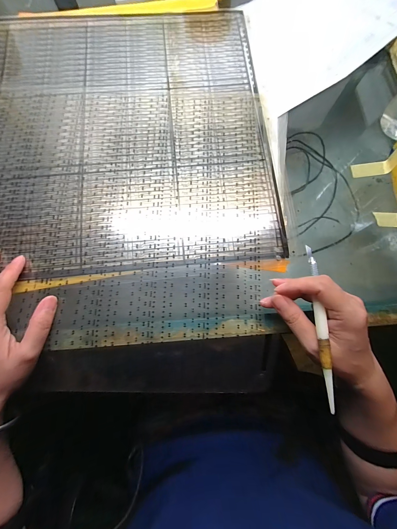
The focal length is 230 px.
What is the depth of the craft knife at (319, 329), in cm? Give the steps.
Edge pixels: (311, 250), (333, 414)
Actual span parallel to the image plane ≈ 15.6 cm
Apparent span = sqrt((333 - 311)^2 + (414 - 250)^2) = 165 px
Depth = focal length * actual span / apparent span = 230 * 15.6 / 165 = 21.7 cm
